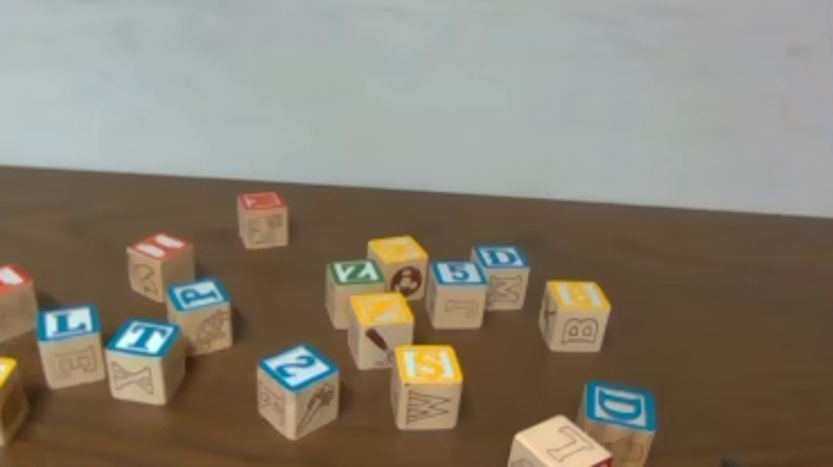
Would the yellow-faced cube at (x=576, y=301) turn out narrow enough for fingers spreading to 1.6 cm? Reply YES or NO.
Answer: NO
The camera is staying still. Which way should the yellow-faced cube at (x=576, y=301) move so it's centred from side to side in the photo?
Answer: left
